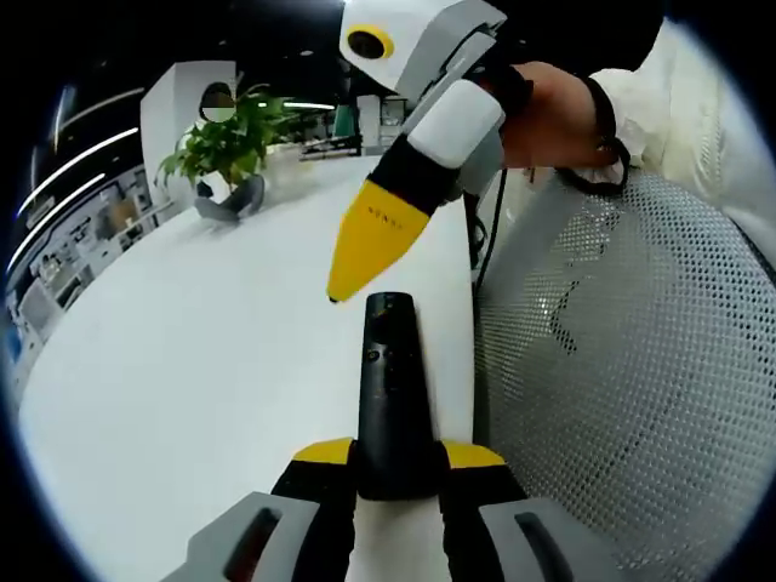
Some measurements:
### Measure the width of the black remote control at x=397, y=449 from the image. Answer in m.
0.035 m.

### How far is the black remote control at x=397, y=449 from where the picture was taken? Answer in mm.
102 mm.

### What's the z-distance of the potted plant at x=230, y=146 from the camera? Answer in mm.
386 mm.

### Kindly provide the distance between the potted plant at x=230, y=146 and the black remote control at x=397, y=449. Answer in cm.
63.8 cm.

